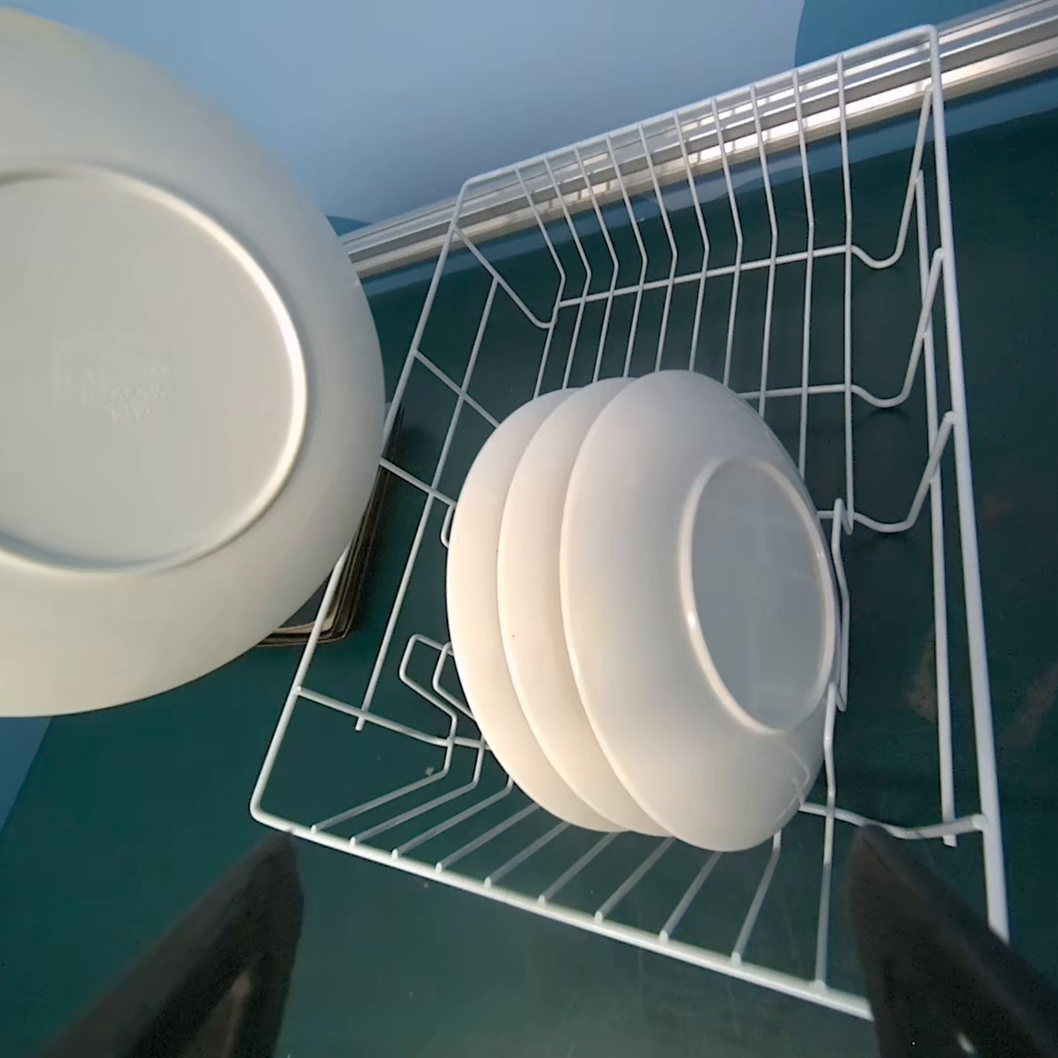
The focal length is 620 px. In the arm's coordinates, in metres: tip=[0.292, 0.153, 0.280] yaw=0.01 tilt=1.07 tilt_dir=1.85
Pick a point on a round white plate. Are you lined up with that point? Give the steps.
Round white plate: pixel (698, 605)
Where the gripper would land, going straight down: (793, 888)
Offset right in the image: about 0.001 m
Offset up in the image: about 0.086 m
Image right, in the arm's axes = (cos(yaw), sin(yaw)) = (cos(0.01), sin(0.01)) = (1.000, 0.010)
Image up, in the arm's axes = (-sin(yaw), cos(yaw)) = (-0.010, 1.000)
Move = offset right * image right + offset up * image up = 0.001 * (1.000, 0.010) + 0.086 * (-0.010, 1.000) = (0.000, 0.086) m
Goal = tip + move = (0.292, 0.153) + (0.000, 0.086) = (0.292, 0.239) m
Length of the move = sqrt(0.000^2 + 0.086^2) = 0.086 m
Lined up (within 0.02 m)? 0.086 >= 0.02, so no
